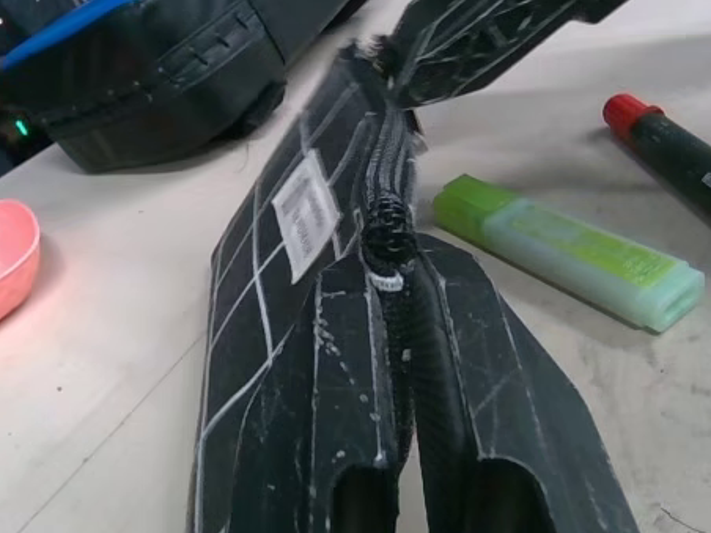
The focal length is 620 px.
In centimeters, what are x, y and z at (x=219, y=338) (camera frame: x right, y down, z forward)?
(-4.4, 2.3, 19.8)

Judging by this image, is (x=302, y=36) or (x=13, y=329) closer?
(x=13, y=329)

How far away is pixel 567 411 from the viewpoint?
6.6 centimetres

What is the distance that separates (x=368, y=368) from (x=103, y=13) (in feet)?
1.206

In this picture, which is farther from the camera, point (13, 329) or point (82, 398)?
point (13, 329)

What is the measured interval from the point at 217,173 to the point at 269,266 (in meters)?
0.242

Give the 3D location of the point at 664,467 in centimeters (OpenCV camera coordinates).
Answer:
(7.5, 4.9, 15.4)

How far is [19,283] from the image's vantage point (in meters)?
0.328

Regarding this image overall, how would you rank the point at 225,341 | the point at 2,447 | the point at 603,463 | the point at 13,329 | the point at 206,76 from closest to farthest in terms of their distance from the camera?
the point at 603,463
the point at 225,341
the point at 2,447
the point at 13,329
the point at 206,76

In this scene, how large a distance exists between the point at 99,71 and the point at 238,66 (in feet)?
0.292

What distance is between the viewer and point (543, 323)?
0.205m

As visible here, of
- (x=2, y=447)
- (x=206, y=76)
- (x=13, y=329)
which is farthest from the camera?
(x=206, y=76)

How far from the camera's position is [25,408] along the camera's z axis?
0.261 meters

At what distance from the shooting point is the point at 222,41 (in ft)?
1.278

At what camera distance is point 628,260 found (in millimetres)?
200

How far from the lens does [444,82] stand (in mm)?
209

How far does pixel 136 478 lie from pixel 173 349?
66 millimetres

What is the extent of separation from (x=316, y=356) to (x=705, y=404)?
0.136m

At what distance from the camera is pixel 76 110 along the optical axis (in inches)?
16.72

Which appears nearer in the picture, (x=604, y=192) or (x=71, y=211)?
(x=604, y=192)

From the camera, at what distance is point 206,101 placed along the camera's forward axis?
1.282 feet

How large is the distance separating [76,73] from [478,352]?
1.333ft

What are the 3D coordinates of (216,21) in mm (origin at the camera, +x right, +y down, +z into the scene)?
(-90, -158, 386)
